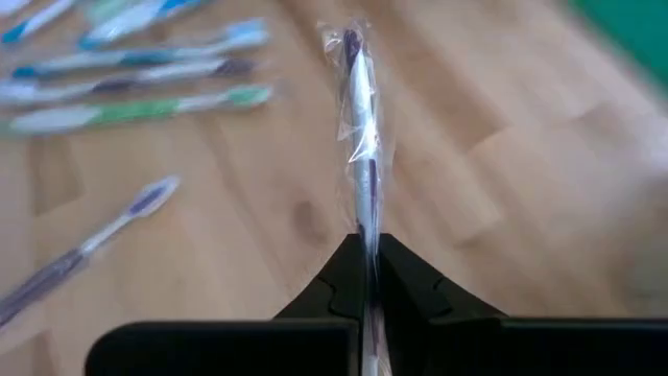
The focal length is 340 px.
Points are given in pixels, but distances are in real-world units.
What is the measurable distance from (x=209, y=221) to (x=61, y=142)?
12.2 centimetres

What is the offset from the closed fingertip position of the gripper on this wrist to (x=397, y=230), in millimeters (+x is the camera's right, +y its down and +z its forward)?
(24, 8, 96)

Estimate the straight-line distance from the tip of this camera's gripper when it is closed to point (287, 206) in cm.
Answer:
11.1

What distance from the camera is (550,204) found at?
0.692 feet

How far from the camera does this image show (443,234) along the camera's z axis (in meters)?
0.20

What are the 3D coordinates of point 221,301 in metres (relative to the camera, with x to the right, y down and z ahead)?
(-0.068, 0.065, 0.191)

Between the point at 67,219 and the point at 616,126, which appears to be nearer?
the point at 67,219

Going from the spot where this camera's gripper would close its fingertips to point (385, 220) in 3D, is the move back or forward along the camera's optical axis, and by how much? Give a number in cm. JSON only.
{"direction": "forward", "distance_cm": 9.9}

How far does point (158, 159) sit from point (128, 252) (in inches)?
2.44

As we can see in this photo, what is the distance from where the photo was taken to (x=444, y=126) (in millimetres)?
231

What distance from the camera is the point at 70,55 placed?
0.807ft

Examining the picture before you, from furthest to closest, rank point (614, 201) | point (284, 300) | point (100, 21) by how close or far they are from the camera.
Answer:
point (100, 21) → point (614, 201) → point (284, 300)

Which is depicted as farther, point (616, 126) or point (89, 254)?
point (616, 126)

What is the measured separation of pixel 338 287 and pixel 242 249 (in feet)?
0.48

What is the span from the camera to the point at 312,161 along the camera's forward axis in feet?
0.73

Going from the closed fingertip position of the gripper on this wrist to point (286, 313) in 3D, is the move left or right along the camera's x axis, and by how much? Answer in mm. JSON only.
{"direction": "left", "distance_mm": 20}

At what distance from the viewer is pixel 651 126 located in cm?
23.1

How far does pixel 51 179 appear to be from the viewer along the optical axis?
0.22 metres

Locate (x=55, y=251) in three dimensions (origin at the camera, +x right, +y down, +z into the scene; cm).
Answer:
(-17.2, 3.8, 20.1)

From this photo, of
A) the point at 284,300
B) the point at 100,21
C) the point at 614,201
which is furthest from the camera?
the point at 100,21

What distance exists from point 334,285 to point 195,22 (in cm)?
27.1

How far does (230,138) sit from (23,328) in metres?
0.16

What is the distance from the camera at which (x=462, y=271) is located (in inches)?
7.75

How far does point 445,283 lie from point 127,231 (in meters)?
0.20

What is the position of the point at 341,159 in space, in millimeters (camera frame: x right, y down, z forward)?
(1, -18, 222)

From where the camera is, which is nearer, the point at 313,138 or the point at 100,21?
the point at 313,138

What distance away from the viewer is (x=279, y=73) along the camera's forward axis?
0.812 feet
